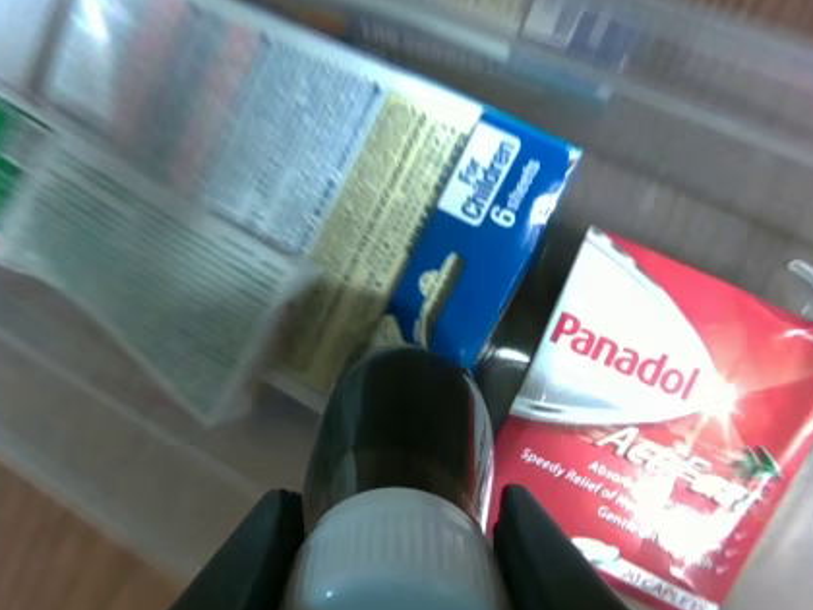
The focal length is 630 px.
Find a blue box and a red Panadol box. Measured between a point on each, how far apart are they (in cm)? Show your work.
Blue box: pixel (482, 221), depth: about 17.1 cm
Red Panadol box: pixel (666, 415), depth: about 15.7 cm
Difference in the image plane: about 6.7 cm
Depth difference = 17.1 - 15.7 = 1.4 cm
Distance = sqrt(difference in the image plane^2 + depth difference^2) = sqrt(6.7^2 + 1.4^2) = 6.8 cm
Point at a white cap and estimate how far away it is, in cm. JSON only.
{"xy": [399, 574], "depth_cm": 6.6}
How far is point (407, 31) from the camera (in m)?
0.209
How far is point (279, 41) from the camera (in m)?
0.186
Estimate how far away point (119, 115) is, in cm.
20.0
